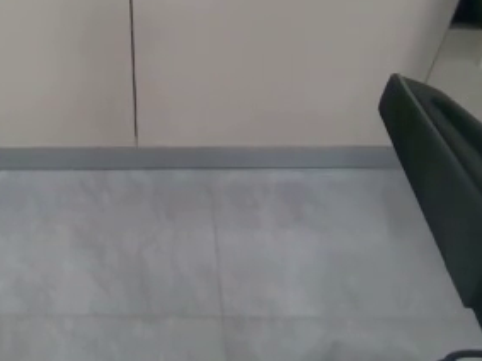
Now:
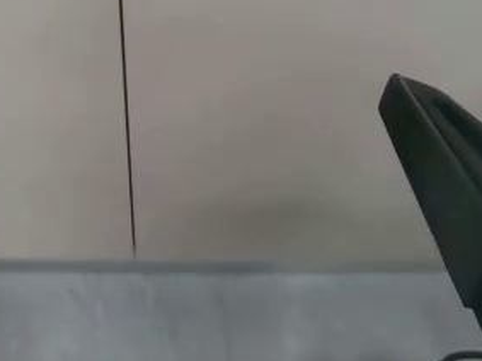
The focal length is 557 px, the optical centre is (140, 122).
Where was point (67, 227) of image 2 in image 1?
[80, 111]
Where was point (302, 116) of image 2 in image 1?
[267, 2]
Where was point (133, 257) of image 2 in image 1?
[134, 143]
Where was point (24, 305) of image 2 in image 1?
[41, 195]
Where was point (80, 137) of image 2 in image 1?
[94, 20]
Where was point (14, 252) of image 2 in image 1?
[35, 137]
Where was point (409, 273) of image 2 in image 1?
[369, 170]
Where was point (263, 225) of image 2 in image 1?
[241, 110]
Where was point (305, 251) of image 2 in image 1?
[277, 138]
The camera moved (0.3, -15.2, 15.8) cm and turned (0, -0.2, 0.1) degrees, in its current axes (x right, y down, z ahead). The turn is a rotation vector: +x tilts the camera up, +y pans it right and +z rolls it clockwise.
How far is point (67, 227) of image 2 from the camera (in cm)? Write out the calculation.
Same point in image 1: (80, 111)
Lens distortion: small
Without the rotation = (80, 111) rotated by (0, 0.2, -0.1) degrees = (82, 111)
Shift in y = 111 - 227 = -116 px
Pixels from centre = 111 - 122 = -11 px
Depth = (focal length * move down - pixels from centre * move ahead) / shift = (557 * (-15.2) - (-11) * 15.8) / (-116) = (-8466.4 - (-173.8)) / (-116) = -8292.6 / (-116) = 71.5 cm
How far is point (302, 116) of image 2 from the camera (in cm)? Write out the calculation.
Same point in image 1: (267, 2)
Lens distortion: small
Without the rotation = (267, 2) rotated by (0, 0.2, -0.1) degrees = (269, 2)
Shift in y = 2 - 116 = -114 px
Pixels from centre = 2 - 122 = -120 px
Depth = (focal length * move down - pixels from centre * move ahead) / shift = (557 * (-15.2) - (-120) * 15.8) / (-114) = (-8466.4 - (-1896)) / (-114) = -6570.4 / (-114) = 57.6 cm
